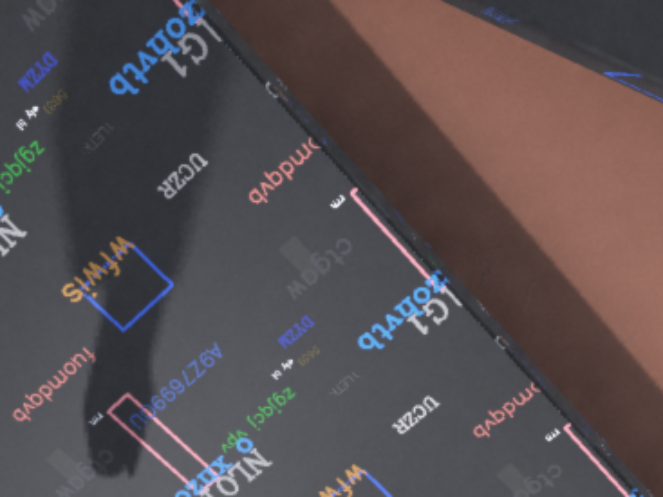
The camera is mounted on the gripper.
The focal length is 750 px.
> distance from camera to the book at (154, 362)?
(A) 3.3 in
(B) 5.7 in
(B) 5.7 in
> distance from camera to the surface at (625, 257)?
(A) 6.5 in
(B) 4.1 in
(A) 6.5 in
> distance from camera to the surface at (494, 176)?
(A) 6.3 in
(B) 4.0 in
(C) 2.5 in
(A) 6.3 in
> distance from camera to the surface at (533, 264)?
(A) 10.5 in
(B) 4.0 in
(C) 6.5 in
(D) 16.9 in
(C) 6.5 in
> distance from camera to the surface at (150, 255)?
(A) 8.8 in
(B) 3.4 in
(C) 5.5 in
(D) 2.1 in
(C) 5.5 in
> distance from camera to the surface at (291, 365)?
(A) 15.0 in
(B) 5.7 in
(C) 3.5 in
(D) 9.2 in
(B) 5.7 in
